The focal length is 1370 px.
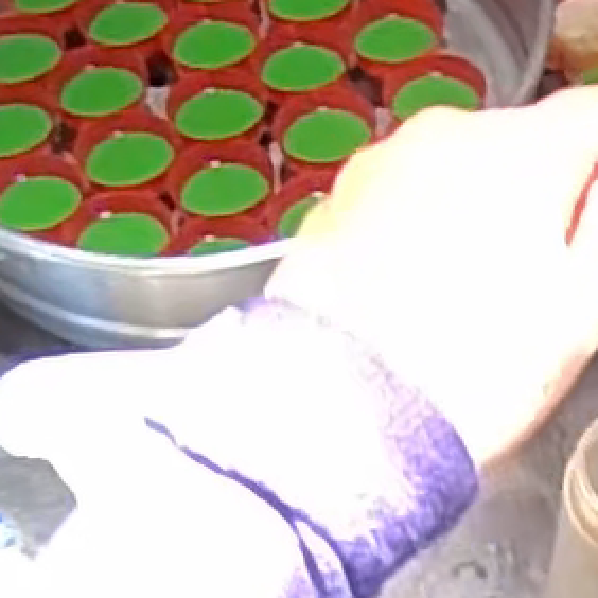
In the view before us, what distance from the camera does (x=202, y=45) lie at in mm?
791

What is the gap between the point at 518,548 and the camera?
63.1 cm

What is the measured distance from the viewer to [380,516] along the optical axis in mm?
249

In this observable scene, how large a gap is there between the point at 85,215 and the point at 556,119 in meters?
0.449

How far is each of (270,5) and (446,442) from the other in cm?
58.3

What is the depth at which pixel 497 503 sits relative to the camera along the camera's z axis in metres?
0.640

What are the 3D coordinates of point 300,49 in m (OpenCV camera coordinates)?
(0.001, -0.142, 0.786)

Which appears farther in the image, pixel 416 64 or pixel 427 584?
pixel 416 64

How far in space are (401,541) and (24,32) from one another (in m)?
0.603

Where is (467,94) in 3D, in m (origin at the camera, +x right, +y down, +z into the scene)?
(0.092, -0.111, 0.746)

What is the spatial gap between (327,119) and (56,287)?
17.5 cm

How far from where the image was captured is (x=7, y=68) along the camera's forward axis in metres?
0.781

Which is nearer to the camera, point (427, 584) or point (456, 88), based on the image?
point (427, 584)

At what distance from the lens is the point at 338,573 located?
248 mm

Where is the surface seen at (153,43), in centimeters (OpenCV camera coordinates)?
(-8.2, -14.6, 79.3)

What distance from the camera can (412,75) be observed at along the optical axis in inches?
30.03

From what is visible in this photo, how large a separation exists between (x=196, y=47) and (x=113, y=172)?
0.103 meters

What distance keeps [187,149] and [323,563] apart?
519mm

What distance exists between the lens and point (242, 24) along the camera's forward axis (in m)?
0.798

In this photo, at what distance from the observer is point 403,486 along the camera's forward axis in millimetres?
256
